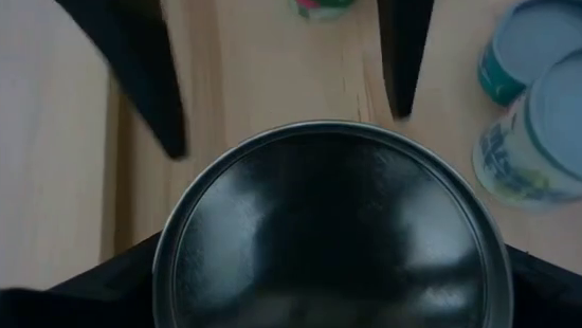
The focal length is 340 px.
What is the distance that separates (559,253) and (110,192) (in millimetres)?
289

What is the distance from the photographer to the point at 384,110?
0.804 feet

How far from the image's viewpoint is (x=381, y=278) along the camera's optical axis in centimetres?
6.2

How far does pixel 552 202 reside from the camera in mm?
183

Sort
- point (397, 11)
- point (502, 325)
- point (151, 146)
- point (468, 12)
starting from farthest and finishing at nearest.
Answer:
point (151, 146) > point (468, 12) > point (397, 11) > point (502, 325)

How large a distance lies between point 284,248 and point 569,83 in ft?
0.52

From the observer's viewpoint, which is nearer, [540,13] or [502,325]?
[502,325]

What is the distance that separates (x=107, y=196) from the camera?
0.762 feet

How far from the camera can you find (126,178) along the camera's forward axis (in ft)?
0.91

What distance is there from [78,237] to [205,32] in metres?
0.19

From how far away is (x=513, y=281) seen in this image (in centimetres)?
6.7

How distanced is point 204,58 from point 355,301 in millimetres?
270

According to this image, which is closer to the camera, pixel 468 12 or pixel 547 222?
pixel 547 222

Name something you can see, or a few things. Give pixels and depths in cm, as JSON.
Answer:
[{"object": "can", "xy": [331, 242], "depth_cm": 6.4}]

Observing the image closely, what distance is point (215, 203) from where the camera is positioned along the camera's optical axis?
0.219ft

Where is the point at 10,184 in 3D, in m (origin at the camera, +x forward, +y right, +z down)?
(0.247, -0.205, 0.015)

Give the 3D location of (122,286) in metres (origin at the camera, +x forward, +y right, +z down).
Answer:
(0.060, -0.030, 0.022)

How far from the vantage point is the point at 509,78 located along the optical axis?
0.670 feet
